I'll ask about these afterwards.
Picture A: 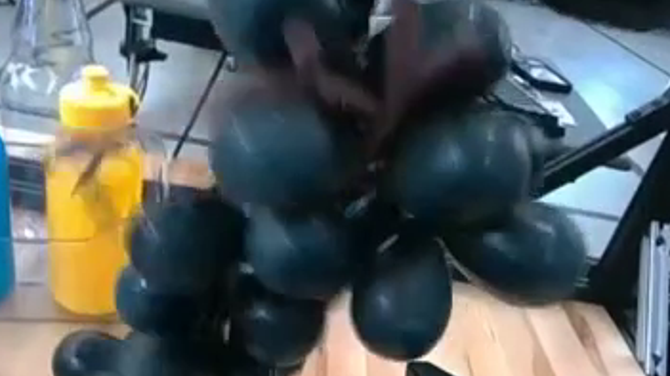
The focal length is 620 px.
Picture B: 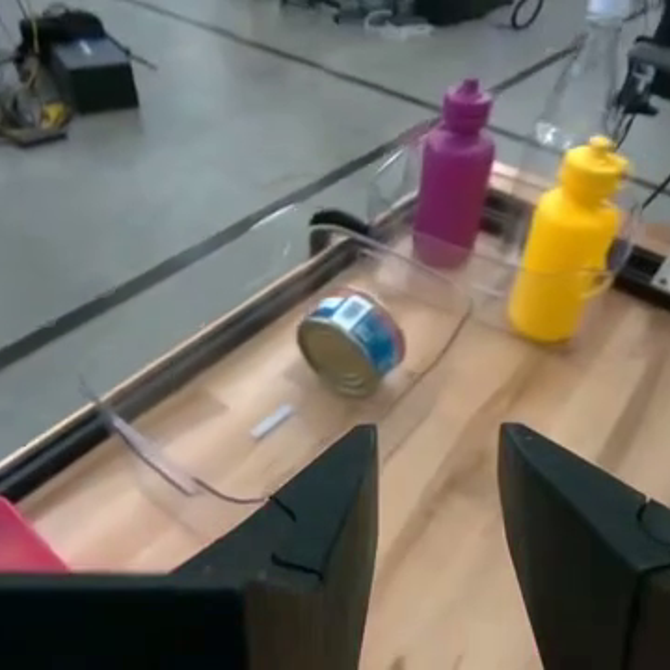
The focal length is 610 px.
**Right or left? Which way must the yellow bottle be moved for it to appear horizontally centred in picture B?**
Left

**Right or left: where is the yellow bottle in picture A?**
Left

